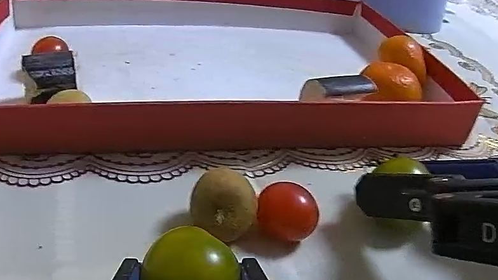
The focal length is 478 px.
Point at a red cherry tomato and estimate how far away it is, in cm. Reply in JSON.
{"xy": [287, 211], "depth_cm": 19.0}
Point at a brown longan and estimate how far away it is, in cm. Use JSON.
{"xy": [223, 201], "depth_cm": 18.6}
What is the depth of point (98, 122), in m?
0.221
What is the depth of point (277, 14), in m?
0.401
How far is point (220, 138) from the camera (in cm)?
24.1
